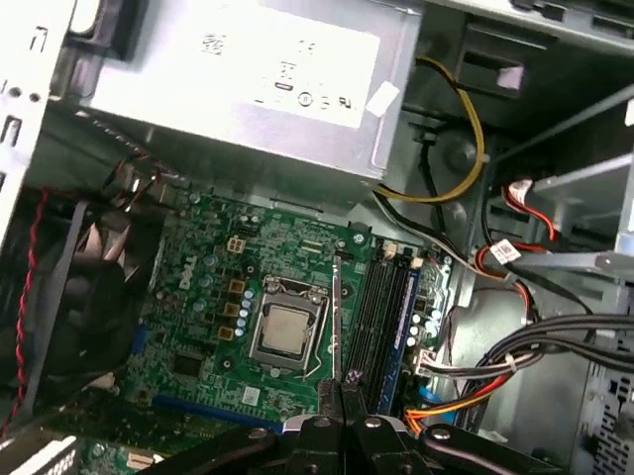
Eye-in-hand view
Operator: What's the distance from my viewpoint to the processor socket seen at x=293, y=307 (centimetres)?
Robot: Depth: 30 cm.
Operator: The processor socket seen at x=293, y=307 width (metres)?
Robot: Something like 0.05 m.
